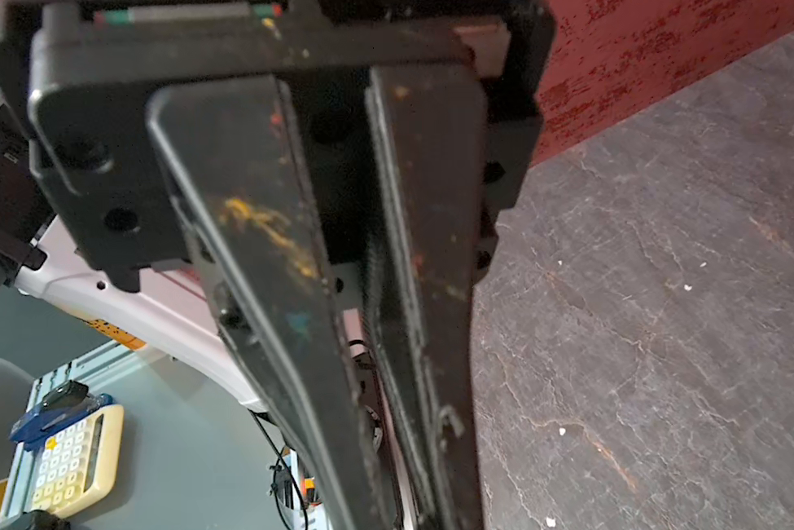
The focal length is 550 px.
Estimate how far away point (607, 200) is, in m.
0.628
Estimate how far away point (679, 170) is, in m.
0.612
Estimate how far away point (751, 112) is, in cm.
61.3
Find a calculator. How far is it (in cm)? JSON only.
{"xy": [76, 458], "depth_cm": 71.2}
